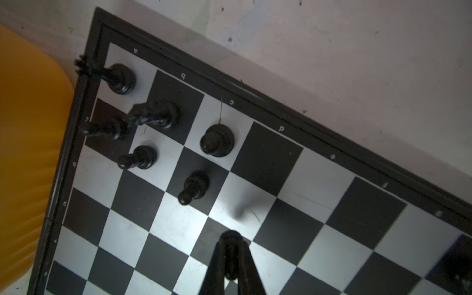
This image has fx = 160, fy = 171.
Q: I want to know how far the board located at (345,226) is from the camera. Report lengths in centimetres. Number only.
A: 10.9
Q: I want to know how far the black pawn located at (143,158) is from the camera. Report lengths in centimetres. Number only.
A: 11.1
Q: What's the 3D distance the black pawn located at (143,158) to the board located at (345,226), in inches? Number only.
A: 5.5
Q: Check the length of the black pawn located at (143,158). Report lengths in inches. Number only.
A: 0.9
